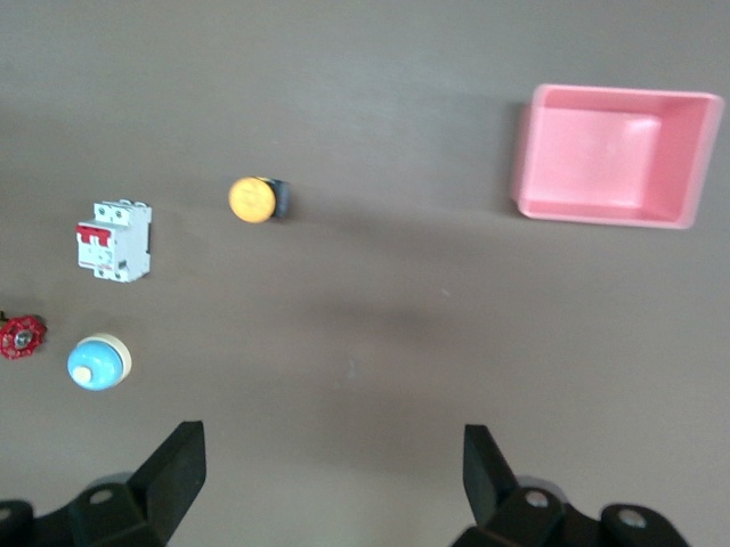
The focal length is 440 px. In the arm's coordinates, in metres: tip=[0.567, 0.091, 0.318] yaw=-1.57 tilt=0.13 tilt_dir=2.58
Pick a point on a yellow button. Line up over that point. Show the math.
Yellow button: at (253, 199)
Where the gripper would land: (375, 263)
Error right in the picture ≈ -0.102 m
Error up in the picture ≈ 0.073 m
Picture right, in the arm's axes = (cos(yaw), sin(yaw)) = (cos(-1.57), sin(-1.57)) = (0.001, -1.000)
Picture up, in the arm's axes = (-sin(yaw), cos(yaw)) = (1.000, 0.001)
Move = error right × picture right + error up × picture up = -0.102 × (0.001, -1.000) + 0.073 × (1.000, 0.001) = (0.073, 0.102) m
New position = tip + move = (0.567, 0.091) + (0.073, 0.102) = (0.640, 0.193) m
Length of the move = √(0.073² + 0.102²) = 0.125 m
Lined up to begin with (within 0.02 m)? 0.125 ≥ 0.02, so no
